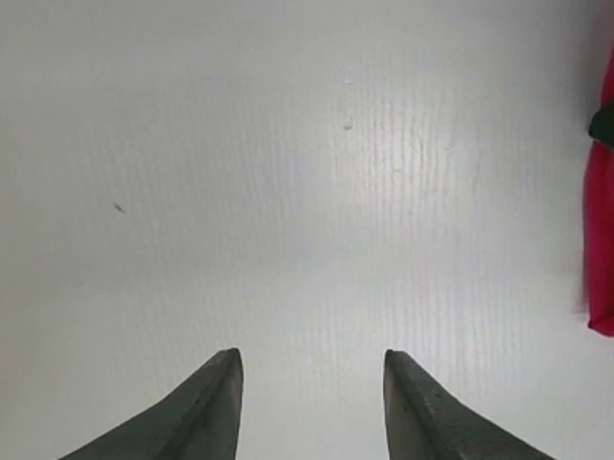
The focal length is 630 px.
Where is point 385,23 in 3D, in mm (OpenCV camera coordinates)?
(42, -108, 341)

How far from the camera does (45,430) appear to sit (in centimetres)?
37.9

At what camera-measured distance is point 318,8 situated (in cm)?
33.9

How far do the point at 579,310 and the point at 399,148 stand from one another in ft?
0.491

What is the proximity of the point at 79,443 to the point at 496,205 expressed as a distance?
290 mm

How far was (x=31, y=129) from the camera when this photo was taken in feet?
1.133

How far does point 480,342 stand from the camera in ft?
1.240

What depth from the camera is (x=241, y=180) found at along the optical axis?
1.163 feet

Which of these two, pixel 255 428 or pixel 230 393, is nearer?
pixel 230 393

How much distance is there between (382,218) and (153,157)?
0.432ft

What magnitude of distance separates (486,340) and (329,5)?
0.212m

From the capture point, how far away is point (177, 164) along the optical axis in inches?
13.84

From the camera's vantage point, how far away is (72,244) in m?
0.358

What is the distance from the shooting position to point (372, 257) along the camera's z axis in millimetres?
365

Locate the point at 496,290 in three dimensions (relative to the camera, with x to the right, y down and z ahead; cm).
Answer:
(11.3, 3.7, 37.2)

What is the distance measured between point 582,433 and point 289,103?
278 mm

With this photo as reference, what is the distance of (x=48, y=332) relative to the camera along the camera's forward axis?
36.7cm

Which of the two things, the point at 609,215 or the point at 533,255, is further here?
the point at 533,255

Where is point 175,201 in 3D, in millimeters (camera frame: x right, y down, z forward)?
(-73, -15, 355)

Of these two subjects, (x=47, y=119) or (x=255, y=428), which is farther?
(x=255, y=428)

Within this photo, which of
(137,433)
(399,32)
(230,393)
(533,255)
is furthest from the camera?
(533,255)

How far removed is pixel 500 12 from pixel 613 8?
2.42 inches

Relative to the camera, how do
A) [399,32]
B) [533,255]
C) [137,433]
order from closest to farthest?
[137,433]
[399,32]
[533,255]
